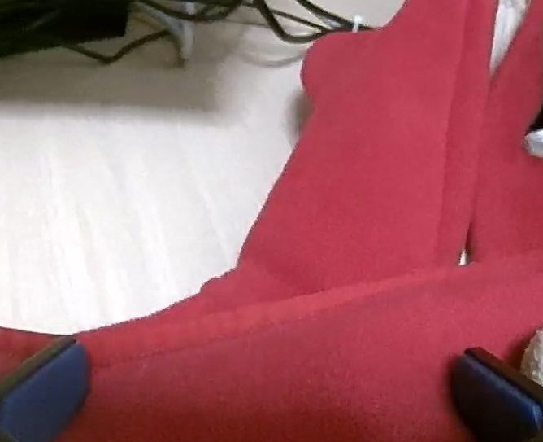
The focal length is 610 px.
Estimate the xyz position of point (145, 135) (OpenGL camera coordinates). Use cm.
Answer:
(-6.5, 4.4, -30.9)

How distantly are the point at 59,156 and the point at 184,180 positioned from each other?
61 millimetres

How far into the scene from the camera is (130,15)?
41.4 cm

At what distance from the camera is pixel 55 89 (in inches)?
12.67

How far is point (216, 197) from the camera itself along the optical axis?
28.4 centimetres

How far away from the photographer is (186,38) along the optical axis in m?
0.37

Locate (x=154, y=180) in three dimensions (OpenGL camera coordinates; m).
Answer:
(-0.055, 0.019, -0.282)

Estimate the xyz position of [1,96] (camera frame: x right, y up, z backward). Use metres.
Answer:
(-0.145, 0.066, -0.301)

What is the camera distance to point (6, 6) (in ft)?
1.11

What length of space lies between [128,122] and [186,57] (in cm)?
8.7

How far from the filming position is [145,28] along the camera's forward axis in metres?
0.42

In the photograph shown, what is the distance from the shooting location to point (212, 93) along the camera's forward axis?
0.37 meters

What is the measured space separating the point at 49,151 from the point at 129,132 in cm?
4.7

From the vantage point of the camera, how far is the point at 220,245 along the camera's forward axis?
25.9 centimetres

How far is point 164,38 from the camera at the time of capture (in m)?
0.41
